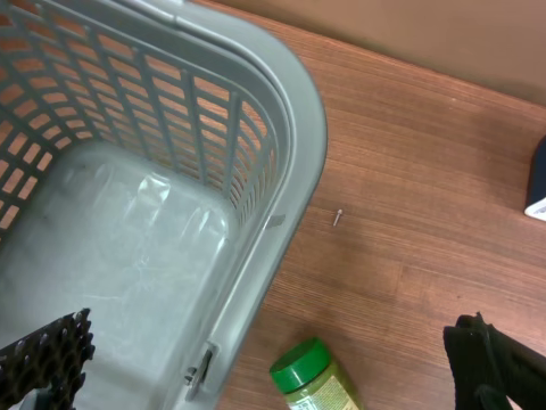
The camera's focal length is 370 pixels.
- point (520,78) depth (from camera): 49.7 cm.
- depth of point (304,297): 44.2 cm.
- camera-to-point (476,327) distance: 8.5 cm.
- camera-to-point (342,214) distance: 46.8 cm.
- Euclidean distance point (104,219) to point (304,297): 25.0 cm.
